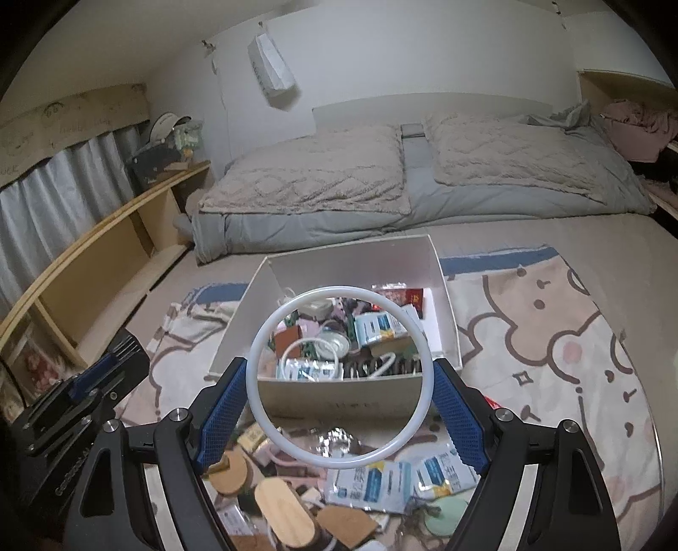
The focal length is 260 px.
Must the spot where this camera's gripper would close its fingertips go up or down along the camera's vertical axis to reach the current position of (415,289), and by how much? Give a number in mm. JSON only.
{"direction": "up", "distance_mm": 40}

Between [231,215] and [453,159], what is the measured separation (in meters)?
0.74

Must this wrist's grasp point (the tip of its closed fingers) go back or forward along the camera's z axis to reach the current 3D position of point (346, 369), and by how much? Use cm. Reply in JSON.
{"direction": "forward", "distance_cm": 19.4}

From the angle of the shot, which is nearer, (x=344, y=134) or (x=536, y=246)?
(x=536, y=246)

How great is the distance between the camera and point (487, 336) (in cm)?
37.4

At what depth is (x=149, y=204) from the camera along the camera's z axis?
2.837ft

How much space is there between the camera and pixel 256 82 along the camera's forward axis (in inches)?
32.74

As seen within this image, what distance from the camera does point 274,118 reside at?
0.95 m

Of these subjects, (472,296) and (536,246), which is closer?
(472,296)

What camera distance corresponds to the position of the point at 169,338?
49.6cm

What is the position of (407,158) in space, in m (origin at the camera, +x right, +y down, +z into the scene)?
(0.243, -0.489, 0.852)

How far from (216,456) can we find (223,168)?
1352 millimetres

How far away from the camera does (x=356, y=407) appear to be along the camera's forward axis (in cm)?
29.4

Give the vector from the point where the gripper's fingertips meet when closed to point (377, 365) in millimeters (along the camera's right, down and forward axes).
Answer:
(46, 59, 196)

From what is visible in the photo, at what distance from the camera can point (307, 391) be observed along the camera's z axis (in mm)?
276

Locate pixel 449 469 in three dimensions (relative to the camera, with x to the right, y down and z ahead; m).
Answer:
(0.123, 0.202, 0.227)

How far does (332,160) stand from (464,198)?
450mm

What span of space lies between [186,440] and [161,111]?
1563mm

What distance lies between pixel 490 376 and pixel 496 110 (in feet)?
3.74

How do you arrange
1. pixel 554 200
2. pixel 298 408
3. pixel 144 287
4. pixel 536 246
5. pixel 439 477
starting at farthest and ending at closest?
pixel 144 287 > pixel 554 200 > pixel 536 246 > pixel 298 408 > pixel 439 477

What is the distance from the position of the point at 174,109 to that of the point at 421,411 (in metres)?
1.53

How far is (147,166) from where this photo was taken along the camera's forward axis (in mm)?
865

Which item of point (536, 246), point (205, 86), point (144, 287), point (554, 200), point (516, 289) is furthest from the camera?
point (205, 86)

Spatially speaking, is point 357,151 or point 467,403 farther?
point 357,151

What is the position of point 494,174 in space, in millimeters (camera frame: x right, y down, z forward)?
(480, -365, 657)

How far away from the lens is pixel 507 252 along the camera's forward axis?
52.7 centimetres

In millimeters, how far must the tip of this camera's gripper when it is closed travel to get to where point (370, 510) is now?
210
